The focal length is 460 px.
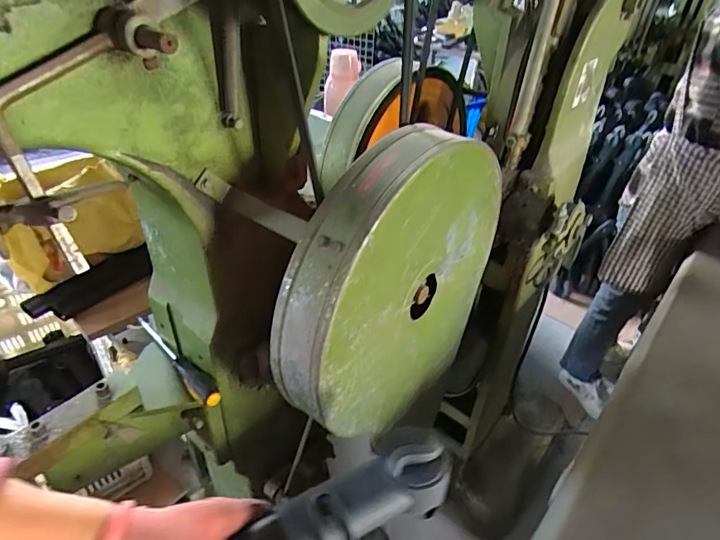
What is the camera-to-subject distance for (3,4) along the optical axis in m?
0.29

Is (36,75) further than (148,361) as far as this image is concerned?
No

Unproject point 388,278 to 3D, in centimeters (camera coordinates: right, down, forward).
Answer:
(3.2, 1.0, 52.4)

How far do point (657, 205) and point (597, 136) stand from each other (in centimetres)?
105.1

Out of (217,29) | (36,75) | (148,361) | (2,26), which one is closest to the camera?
(2,26)

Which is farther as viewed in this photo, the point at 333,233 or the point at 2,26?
the point at 333,233

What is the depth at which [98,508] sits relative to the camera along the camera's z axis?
0.35 m

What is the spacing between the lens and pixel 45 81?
0.35 metres

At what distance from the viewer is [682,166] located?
117.7 centimetres

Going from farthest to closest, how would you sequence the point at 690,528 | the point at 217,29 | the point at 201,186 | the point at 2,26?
the point at 690,528 > the point at 201,186 > the point at 217,29 > the point at 2,26

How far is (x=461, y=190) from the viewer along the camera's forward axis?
1.800ft

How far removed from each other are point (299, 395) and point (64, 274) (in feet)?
2.08

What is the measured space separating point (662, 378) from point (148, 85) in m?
0.86

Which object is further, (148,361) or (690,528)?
(148,361)

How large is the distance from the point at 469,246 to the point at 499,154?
0.916 feet

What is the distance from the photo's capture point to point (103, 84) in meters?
0.40

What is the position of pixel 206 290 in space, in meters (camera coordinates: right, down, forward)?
(-0.201, 0.027, 0.607)

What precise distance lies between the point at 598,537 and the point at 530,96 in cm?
66.9

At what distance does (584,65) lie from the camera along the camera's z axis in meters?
0.78

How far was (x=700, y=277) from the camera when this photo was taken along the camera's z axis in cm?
107.0

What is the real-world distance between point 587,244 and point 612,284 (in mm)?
826

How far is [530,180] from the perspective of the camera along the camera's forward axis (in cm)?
82.1

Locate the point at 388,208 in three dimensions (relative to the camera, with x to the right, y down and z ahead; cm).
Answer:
(2.8, -6.0, 45.5)
